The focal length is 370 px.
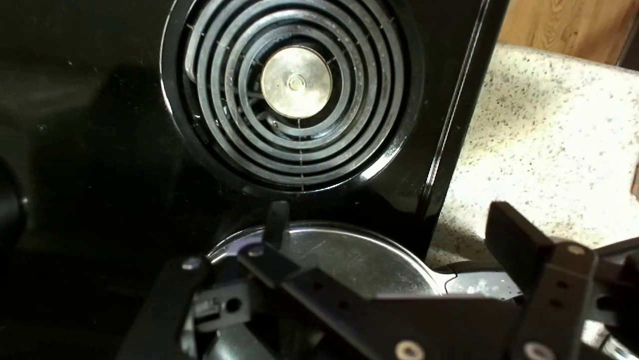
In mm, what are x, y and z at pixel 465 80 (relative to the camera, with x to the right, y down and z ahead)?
(131, -93, 337)

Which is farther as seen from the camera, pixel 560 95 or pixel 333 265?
pixel 560 95

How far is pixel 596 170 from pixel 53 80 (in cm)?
58.5

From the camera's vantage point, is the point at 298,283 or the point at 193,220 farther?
the point at 193,220

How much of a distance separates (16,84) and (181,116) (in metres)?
0.146

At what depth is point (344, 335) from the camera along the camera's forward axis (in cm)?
7.6

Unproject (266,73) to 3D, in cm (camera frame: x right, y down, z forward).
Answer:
(-4.8, -9.3, 31.8)

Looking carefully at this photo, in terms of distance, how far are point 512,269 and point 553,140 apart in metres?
0.353

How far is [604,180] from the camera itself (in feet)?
1.463

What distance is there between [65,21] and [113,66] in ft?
0.162

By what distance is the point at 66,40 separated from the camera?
12.40 inches

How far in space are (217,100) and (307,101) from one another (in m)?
0.079

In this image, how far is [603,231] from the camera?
47.0 centimetres

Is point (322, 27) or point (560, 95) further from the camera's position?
point (560, 95)

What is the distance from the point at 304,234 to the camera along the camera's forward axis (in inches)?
11.73

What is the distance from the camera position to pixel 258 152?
1.132 feet

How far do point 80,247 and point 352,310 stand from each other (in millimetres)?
396

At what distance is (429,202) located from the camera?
1.233 feet

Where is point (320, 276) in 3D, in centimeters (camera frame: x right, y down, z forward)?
(0.0, 2.5, 9.5)

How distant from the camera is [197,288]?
0.098 m

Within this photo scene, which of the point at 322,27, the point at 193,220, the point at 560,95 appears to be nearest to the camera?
the point at 322,27

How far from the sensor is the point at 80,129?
1.117ft

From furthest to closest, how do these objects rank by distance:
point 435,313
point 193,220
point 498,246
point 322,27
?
point 193,220
point 322,27
point 498,246
point 435,313
